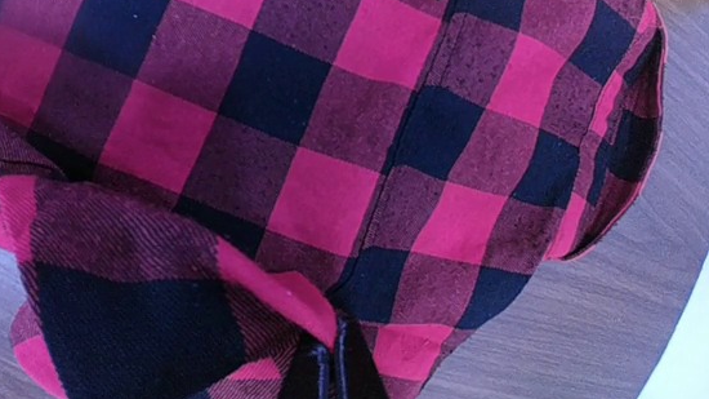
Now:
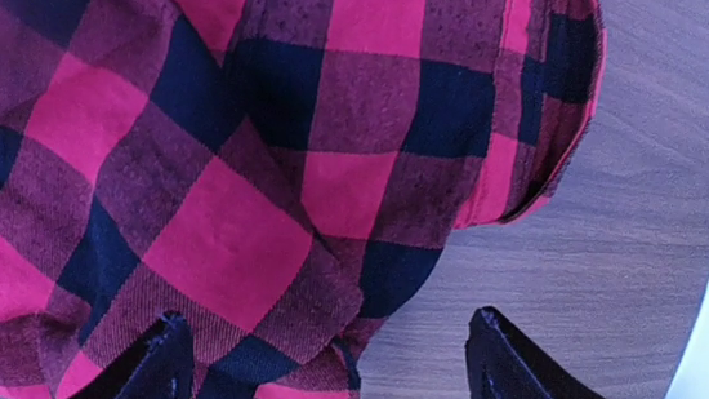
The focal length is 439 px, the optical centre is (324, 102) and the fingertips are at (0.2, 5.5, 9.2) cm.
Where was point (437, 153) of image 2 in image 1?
[533, 201]
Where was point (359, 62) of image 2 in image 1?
[502, 122]
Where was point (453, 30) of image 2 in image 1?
[564, 110]
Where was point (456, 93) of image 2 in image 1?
[555, 158]
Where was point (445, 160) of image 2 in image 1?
[537, 208]
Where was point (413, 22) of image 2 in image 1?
[542, 99]
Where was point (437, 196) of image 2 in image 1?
[532, 235]
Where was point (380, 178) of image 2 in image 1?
[492, 216]
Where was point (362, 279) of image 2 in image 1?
[473, 296]
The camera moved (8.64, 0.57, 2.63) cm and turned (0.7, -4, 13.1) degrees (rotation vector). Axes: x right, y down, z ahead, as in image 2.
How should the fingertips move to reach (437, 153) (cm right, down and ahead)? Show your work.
Same point in image 1: (533, 201)
Lens distortion: too large to triangulate
Depth by eye ≈ 17.3 cm
Right of the camera = (x − centre x) × depth ÷ focal length = (437 − 324) × 17.3 ÷ 439 = 4.5 cm
Down from the camera = (y − centre y) × depth ÷ focal length = (153 − 102) × 17.3 ÷ 439 = 2.0 cm
Offset = (right, down, depth) − fingertips = (4.5, 2.0, 17.3) − (0.2, 5.5, 9.2) = (4.3, -3.5, 8.1) cm
Between the fingers? no
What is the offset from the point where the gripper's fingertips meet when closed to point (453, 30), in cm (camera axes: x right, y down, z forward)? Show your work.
Same point in image 1: (564, 110)
Lens distortion: too large to triangulate
Depth by eye ≈ 17.4 cm
Right of the camera ≈ 5.3 cm
Down from the camera ≈ -3.0 cm
Offset = (right, down, depth) − fingertips = (5.3, -3.0, 17.4) − (0.2, 5.5, 9.2) = (5.1, -8.5, 8.2) cm
Between the fingers? no
